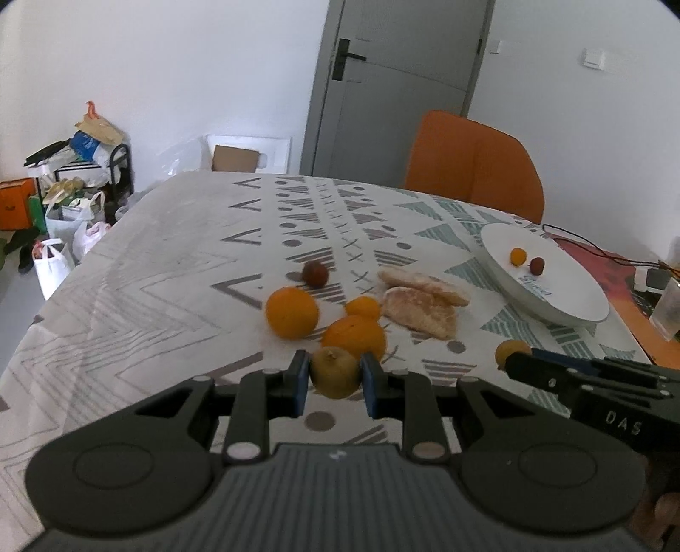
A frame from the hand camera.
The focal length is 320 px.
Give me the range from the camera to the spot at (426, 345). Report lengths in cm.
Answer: Maybe 25.0 cm.
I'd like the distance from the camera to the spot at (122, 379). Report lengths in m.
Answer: About 0.166 m.
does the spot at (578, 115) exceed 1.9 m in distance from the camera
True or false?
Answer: false
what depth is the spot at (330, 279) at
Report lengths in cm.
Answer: 29.7 cm from the camera.
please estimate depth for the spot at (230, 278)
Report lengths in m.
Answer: Depth: 0.266 m.
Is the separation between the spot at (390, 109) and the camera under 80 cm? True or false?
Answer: false
